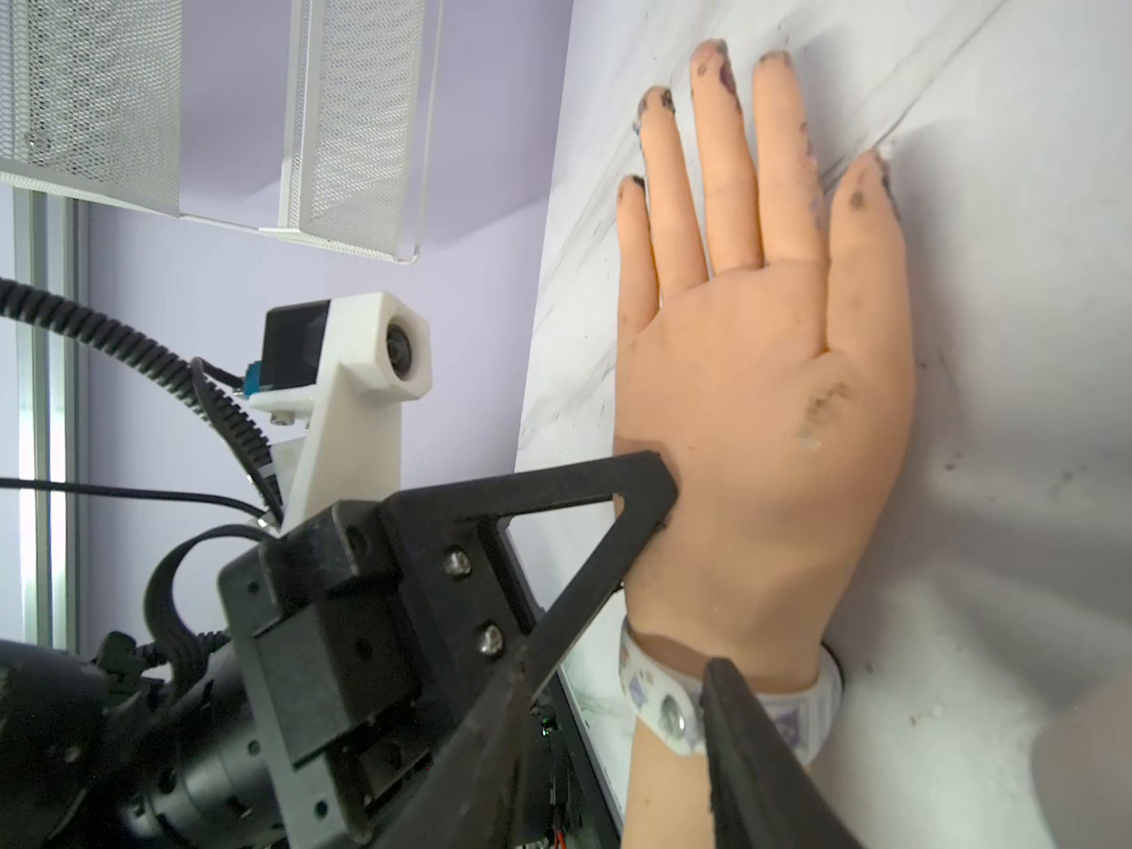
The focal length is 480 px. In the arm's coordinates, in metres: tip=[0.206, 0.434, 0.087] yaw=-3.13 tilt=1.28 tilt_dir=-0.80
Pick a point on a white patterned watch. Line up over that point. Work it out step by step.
White patterned watch: pixel (663, 694)
Where the gripper would land: (796, 671)
Offset right in the picture ~ -0.019 m
Offset up in the picture ~ -0.007 m
Picture right, in the arm's axes = (cos(yaw), sin(yaw)) = (cos(-3.13), sin(-3.13)) = (-1.000, -0.012)
Picture up, in the arm's axes = (-sin(yaw), cos(yaw)) = (0.012, -1.000)
Move = offset right * picture right + offset up * picture up = -0.019 * (-1.000, -0.012) + (-0.007) * (0.012, -1.000) = (0.019, 0.007) m
Goal = tip + move = (0.206, 0.434) + (0.019, 0.007) = (0.225, 0.441) m
Length of the move = sqrt(0.019**2 + 0.007**2) = 0.02025 m
Lined up before the move (within 0.02 m)? 0.02025 >= 0.02, so no
